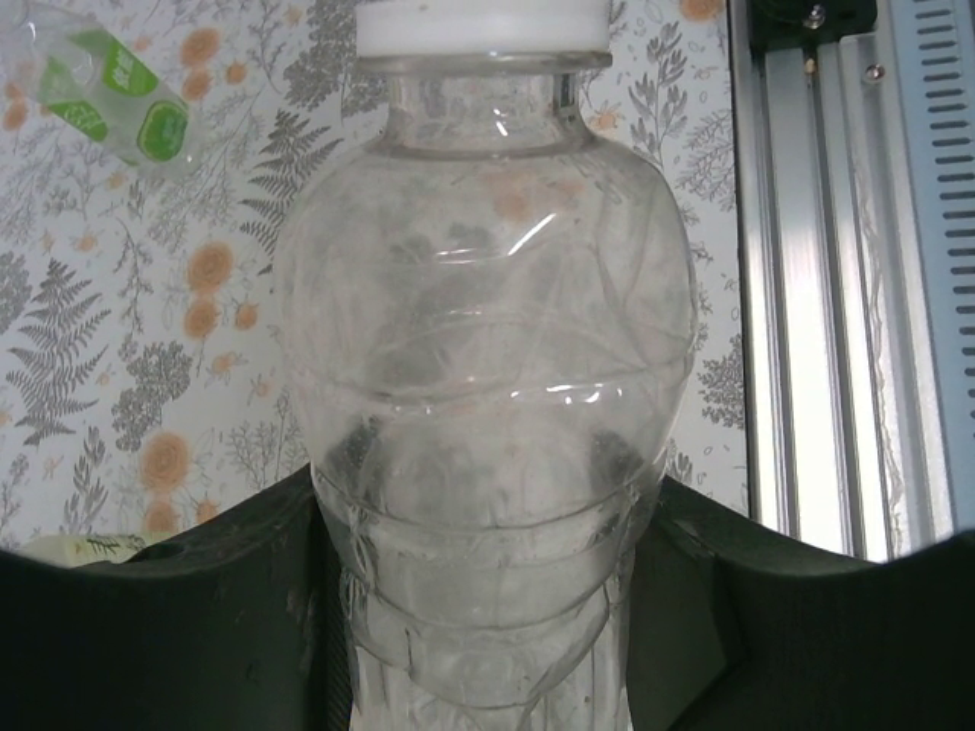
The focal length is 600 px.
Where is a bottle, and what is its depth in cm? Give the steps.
Position in the image: (66, 61)
Opposite edges: (71, 123), (124, 45)
Apparent size = √((124 − 71)² + (123 − 45)²) = 94 px
True size ≈ 6.5 cm
Distance from the camera = focal length × true size / apparent size = 600 × 6.5 / 94 = 41.5 cm
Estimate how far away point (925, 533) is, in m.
0.292
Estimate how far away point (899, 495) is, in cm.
29.9
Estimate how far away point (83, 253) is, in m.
0.488
